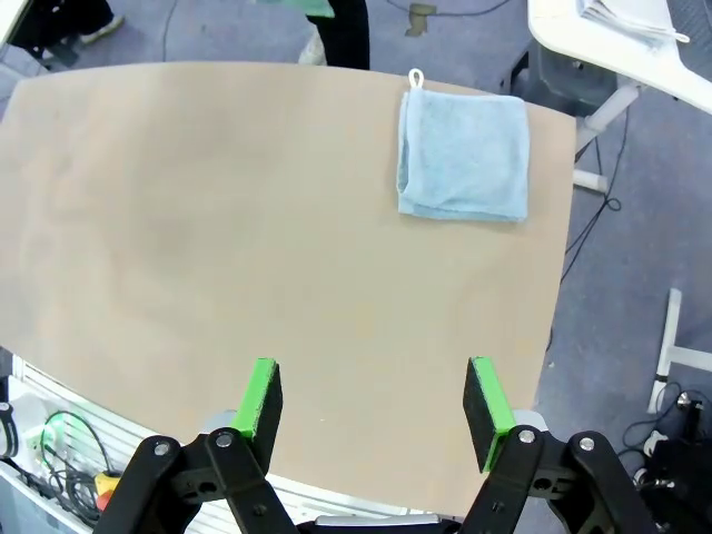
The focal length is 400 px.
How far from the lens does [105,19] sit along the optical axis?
154.1 centimetres

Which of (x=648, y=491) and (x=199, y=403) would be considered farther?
(x=648, y=491)

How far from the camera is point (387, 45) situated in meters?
1.455

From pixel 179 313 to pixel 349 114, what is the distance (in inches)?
14.94

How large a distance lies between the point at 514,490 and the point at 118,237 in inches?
26.03

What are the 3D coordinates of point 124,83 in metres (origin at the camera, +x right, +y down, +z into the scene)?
(-0.428, -0.352, 0.593)

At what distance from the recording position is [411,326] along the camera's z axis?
1.699 feet

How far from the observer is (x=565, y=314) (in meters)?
1.333

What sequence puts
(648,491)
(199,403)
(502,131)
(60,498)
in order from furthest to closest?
(648,491) > (60,498) > (199,403) > (502,131)

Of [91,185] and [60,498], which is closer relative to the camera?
[91,185]

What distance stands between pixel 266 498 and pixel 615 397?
1630mm

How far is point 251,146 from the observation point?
55.5 centimetres

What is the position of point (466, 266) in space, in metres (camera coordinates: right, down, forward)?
(0.142, -0.013, 0.514)

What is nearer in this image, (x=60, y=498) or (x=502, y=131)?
(x=502, y=131)

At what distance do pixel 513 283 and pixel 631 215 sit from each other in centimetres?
120.3

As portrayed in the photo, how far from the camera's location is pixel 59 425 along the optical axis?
72.1 centimetres

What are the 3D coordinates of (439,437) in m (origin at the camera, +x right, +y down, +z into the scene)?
(0.110, 0.217, 0.507)

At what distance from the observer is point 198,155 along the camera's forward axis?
56.4 centimetres

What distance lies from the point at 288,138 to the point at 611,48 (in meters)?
0.561

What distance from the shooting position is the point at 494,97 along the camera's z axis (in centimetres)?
50.1

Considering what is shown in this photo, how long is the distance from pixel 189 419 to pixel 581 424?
137.9cm

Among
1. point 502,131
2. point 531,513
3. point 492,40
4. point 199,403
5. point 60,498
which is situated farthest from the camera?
point 492,40

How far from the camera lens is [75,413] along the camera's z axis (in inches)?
28.64
